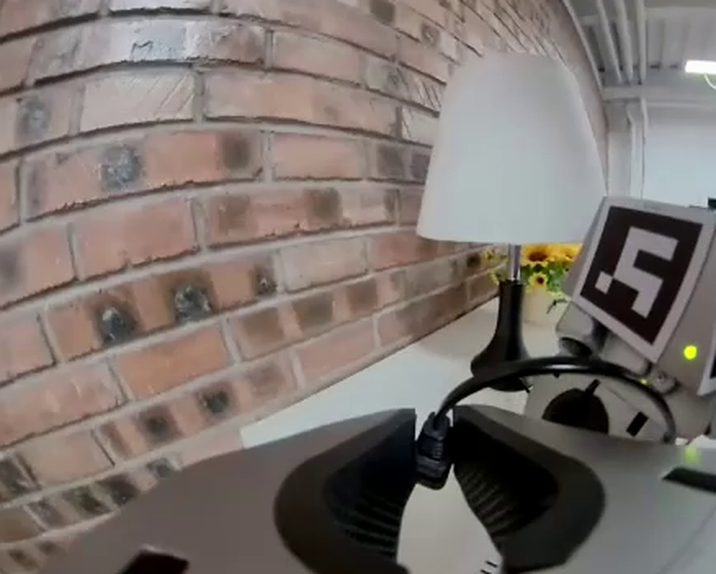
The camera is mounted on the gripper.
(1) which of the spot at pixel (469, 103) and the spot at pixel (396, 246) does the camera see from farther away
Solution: spot at pixel (396, 246)
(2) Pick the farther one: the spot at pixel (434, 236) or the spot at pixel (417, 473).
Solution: spot at pixel (434, 236)
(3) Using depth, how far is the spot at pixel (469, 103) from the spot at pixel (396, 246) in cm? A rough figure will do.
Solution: 21
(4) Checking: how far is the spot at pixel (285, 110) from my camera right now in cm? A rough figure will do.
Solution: 23
